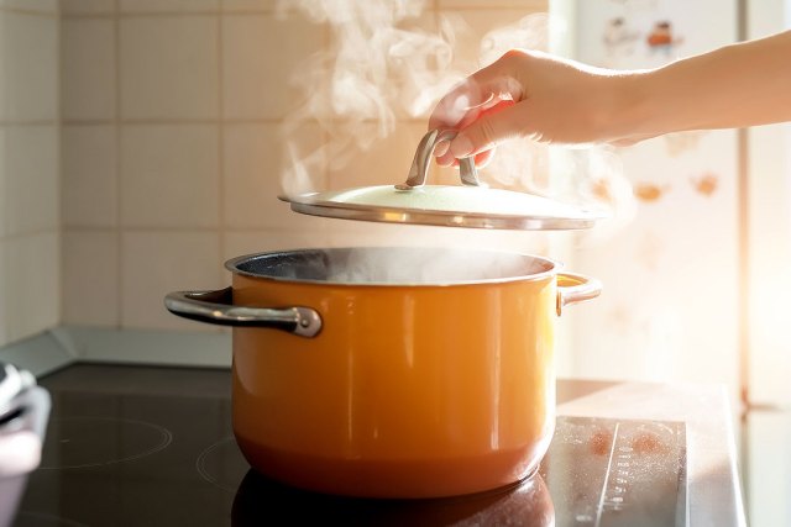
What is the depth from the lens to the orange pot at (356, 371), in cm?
75.6
